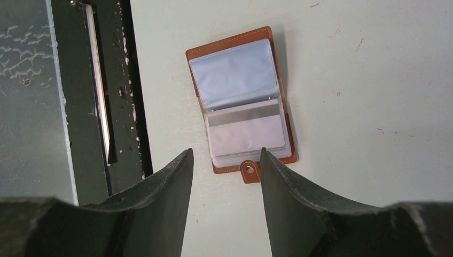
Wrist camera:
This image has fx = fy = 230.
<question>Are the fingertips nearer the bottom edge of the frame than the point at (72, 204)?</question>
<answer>no</answer>
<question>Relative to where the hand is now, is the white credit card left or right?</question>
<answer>right</answer>
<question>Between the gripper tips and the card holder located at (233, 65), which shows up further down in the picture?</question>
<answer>the gripper tips</answer>
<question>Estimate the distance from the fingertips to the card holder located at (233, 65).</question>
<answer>about 14.0 cm</answer>
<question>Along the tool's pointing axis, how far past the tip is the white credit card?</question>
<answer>about 8.9 cm</answer>
